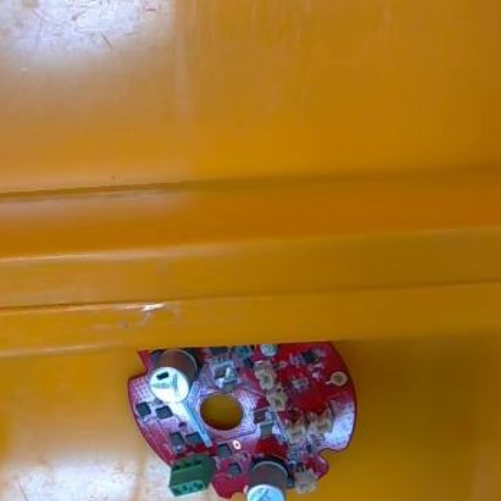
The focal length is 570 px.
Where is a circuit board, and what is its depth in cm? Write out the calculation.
Pixel: (292, 405)
Edge pixels: (141, 427), (355, 413)
Apparent size = √((355 - 141)² + (427 - 413)²) = 214 px
Actual size ≈ 8.9 cm
Depth = focal length × actual size / apparent size = 570 × 8.9 / 214 = 23.7 cm
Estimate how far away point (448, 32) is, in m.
0.185
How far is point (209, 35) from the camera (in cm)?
18.5
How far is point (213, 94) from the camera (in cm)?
19.2
